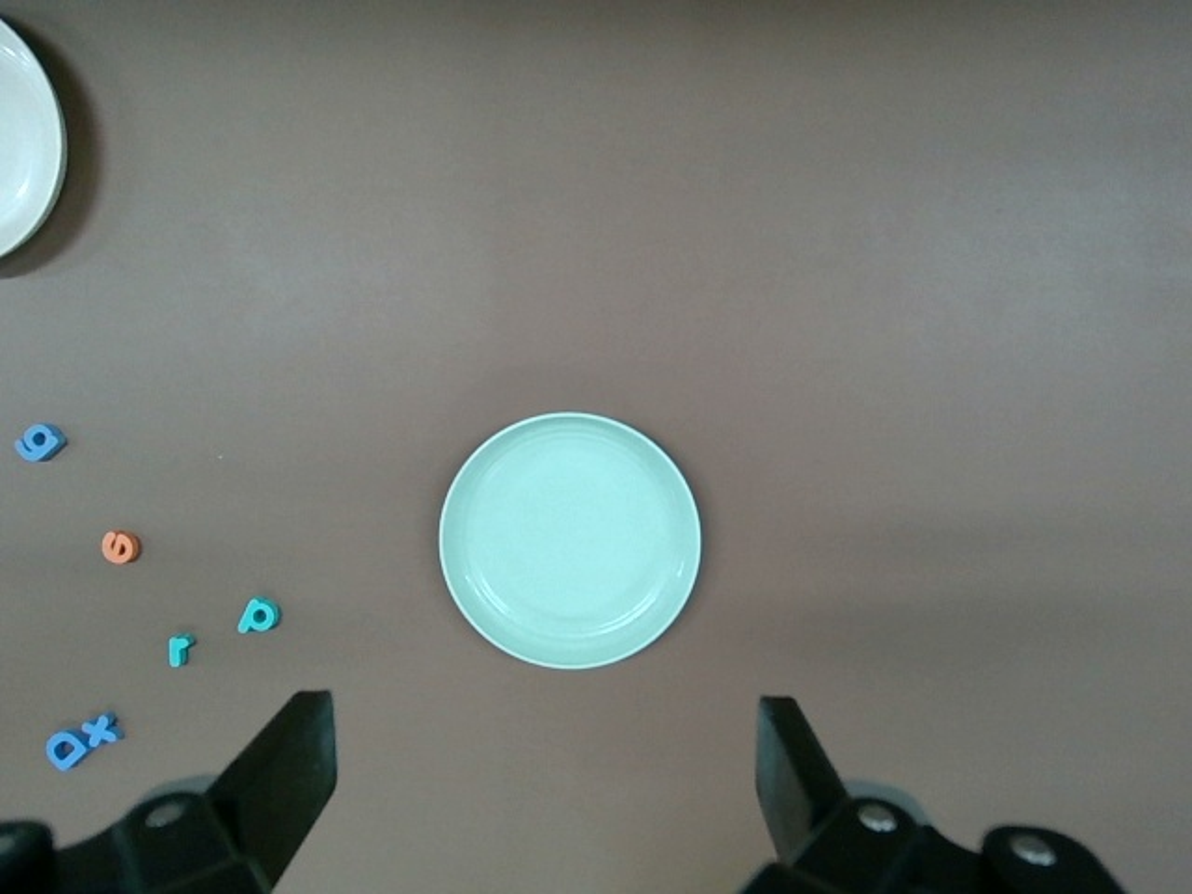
Give me the width of the green plate near 568,526, please.
0.198 m.

How far from the camera would you say the green plate near 568,526 is?
0.563 m.

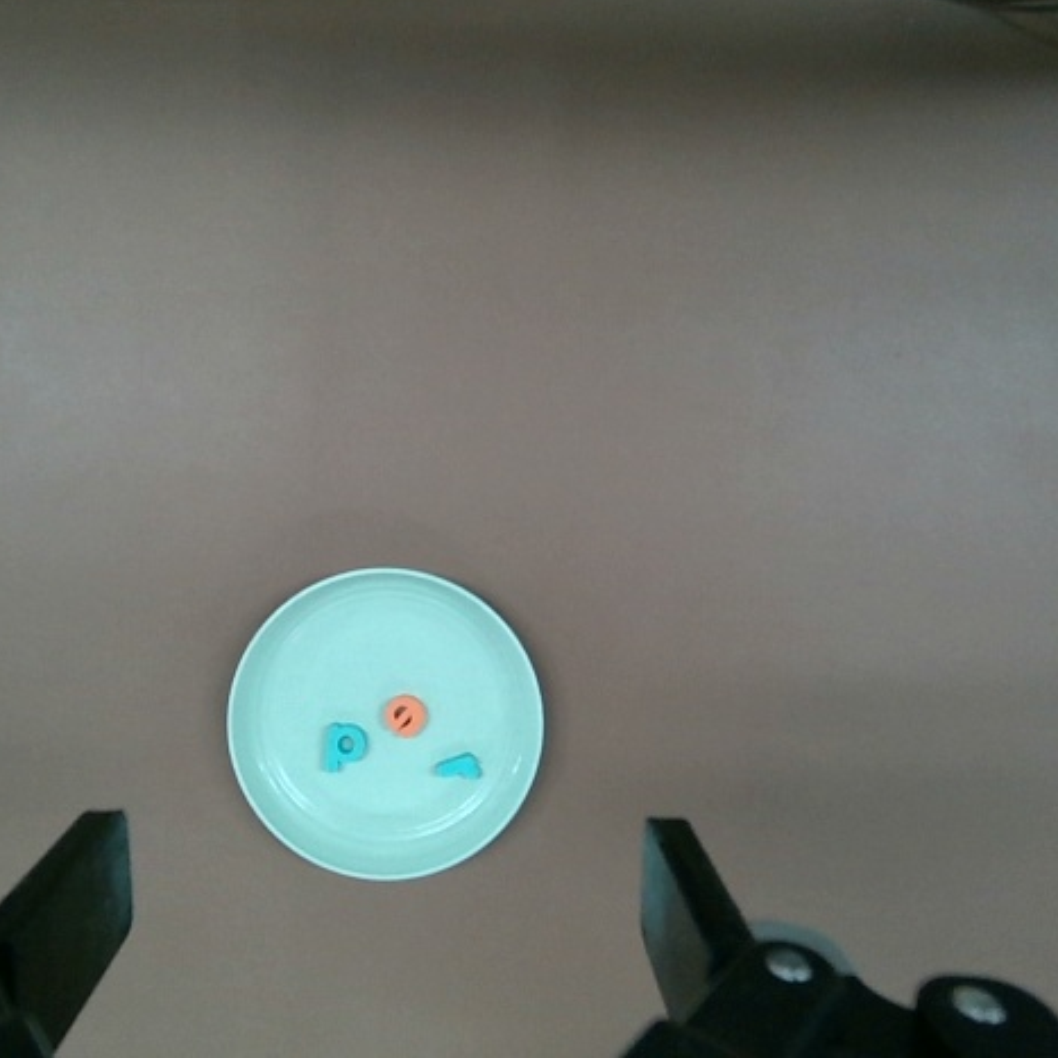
Give me the width of the blue plate near 372,796, please.
0.199 m.

How far from the camera would you say the blue plate near 372,796 is?
0.569 m.

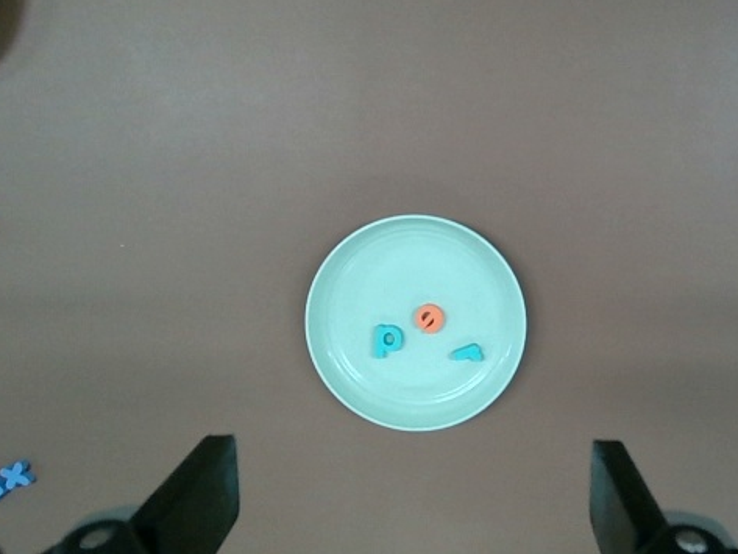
How far from the camera would you say the green plate near 401,262 is?
0.553 m.

